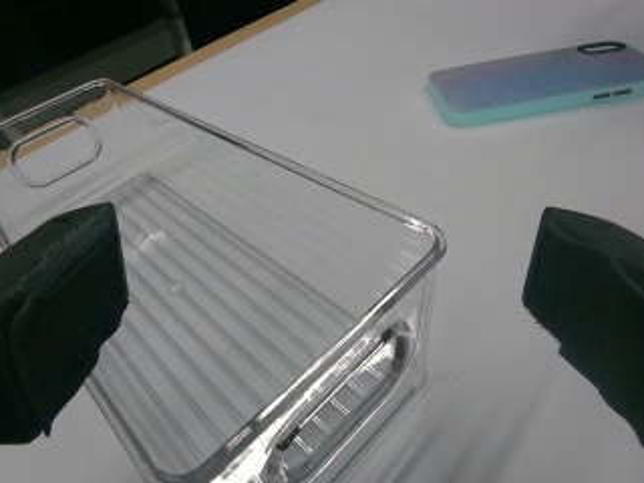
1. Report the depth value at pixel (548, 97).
The distance between the camera and pixel (548, 97) comes out to 0.305 metres.
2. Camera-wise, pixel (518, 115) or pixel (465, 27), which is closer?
When pixel (518, 115) and pixel (465, 27) are compared by distance to the camera, the closer is pixel (518, 115).
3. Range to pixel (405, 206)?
The camera is separated from pixel (405, 206) by 0.257 metres.
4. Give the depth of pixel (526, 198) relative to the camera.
The distance between the camera and pixel (526, 198) comes out to 0.248 metres.
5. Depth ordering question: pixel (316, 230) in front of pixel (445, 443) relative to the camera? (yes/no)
no
